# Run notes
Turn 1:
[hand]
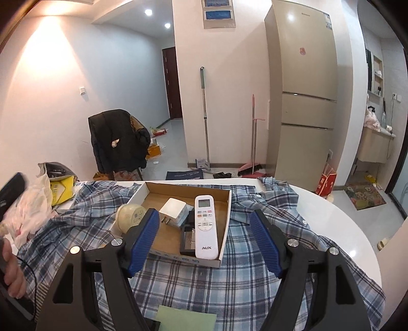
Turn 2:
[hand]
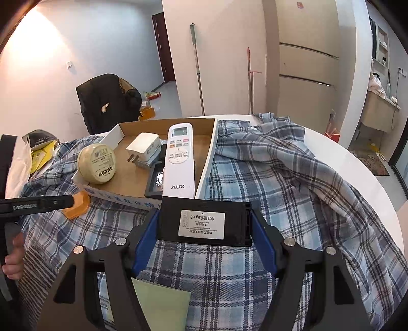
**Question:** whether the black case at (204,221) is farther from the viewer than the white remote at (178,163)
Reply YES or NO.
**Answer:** NO

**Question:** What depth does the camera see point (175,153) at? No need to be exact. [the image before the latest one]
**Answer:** 2.4 m

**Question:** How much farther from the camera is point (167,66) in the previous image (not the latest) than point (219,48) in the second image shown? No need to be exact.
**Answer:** 2.4 m

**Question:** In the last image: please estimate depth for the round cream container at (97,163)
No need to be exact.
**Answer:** 0.2 m

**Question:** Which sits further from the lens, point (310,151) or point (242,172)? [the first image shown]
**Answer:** point (242,172)

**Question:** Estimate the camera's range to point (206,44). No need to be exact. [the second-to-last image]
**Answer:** 1.2 m

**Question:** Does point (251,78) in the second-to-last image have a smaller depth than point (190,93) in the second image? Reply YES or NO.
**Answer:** YES

